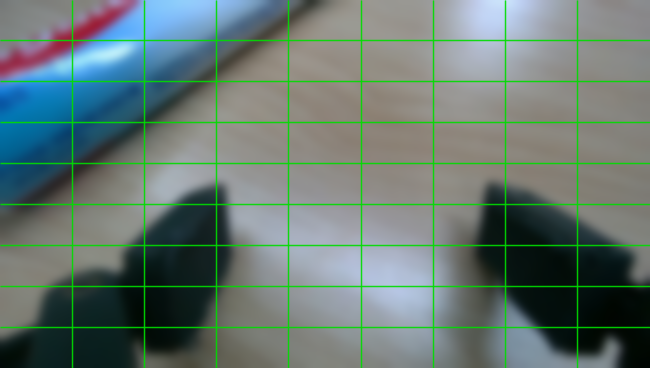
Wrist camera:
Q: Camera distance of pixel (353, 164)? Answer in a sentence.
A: It's 12.1 cm away.
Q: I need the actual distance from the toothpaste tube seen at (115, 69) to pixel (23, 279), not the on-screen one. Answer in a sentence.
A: It comes to 7.2 cm.
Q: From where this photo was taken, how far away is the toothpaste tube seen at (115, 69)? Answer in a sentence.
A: It's 10.7 cm away.
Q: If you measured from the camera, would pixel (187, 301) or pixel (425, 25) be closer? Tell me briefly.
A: Pixel (187, 301), I think.
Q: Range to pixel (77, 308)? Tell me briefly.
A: Approximately 5.0 cm.
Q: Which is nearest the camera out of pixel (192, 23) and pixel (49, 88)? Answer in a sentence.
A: Pixel (49, 88) is nearer the lens.
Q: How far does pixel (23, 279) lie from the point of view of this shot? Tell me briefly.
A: Somewhere near 10.3 cm.
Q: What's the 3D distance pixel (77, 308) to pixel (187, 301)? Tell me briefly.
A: Straight line: 1.8 cm.
